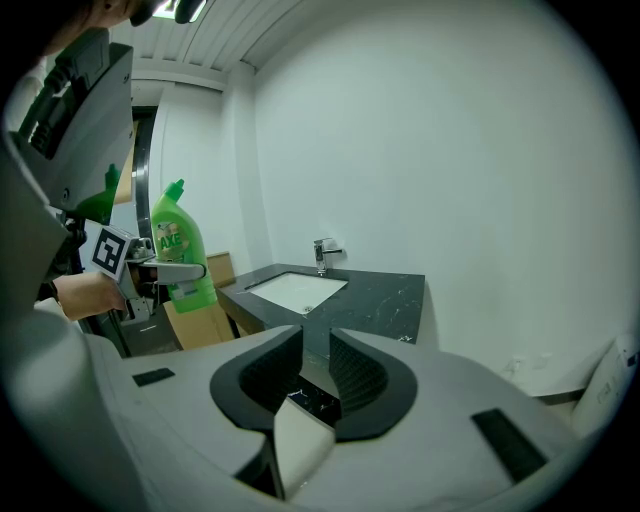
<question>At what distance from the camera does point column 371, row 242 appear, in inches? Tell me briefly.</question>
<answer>The depth of point column 371, row 242 is 26.2 inches.</answer>
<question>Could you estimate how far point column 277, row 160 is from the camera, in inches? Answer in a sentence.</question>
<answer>Relative to the camera, point column 277, row 160 sits at a depth of 35.2 inches.</answer>
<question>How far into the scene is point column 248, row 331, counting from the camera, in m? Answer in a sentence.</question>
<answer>The distance between the lens and point column 248, row 331 is 0.533 meters.</answer>
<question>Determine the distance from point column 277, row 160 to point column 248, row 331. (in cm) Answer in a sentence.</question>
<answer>The actual distance between point column 277, row 160 and point column 248, row 331 is close to 99.9 centimeters.</answer>
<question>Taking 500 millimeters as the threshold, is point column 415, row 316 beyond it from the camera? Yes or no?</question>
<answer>no</answer>
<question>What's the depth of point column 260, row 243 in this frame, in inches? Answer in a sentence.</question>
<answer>In this image, the depth of point column 260, row 243 is roughly 42.3 inches.</answer>
